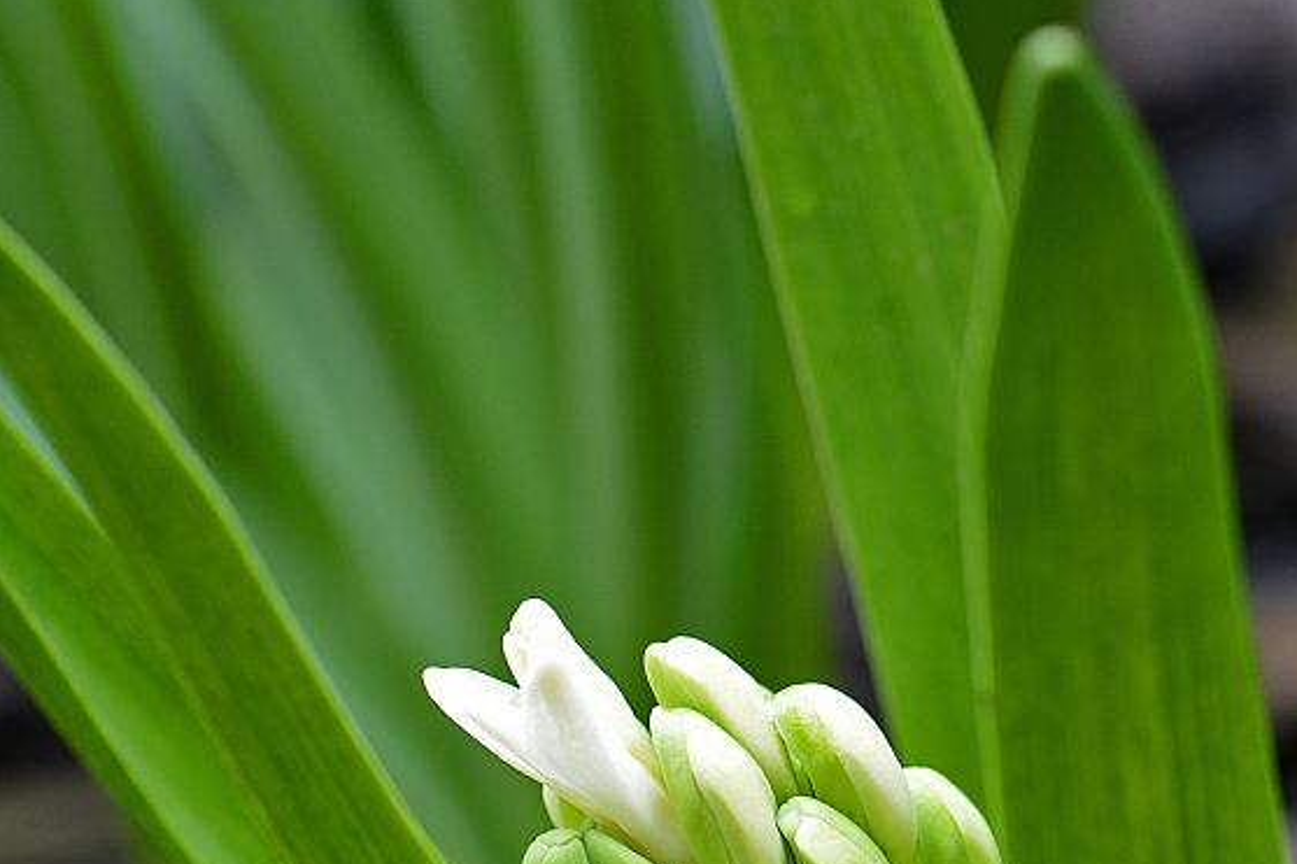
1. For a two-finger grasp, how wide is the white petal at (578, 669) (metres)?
0.005 m
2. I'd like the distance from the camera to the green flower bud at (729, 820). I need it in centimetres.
15.3 cm
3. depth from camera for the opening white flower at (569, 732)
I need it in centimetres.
15.0 cm
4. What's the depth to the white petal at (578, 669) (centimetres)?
15.1 cm
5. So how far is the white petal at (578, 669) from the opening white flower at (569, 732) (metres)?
0.005 m
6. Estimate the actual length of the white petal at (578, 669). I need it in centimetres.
1.5 cm
